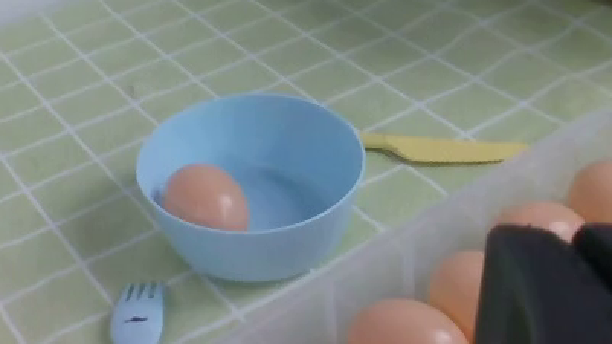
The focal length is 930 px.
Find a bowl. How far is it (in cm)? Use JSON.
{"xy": [293, 155], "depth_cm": 54.4}
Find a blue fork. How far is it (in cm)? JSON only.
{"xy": [138, 315], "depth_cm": 46.2}
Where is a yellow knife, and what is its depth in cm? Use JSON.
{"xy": [415, 149], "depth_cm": 56.5}
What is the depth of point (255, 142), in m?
0.549
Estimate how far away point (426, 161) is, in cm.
55.5
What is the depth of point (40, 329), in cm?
47.4
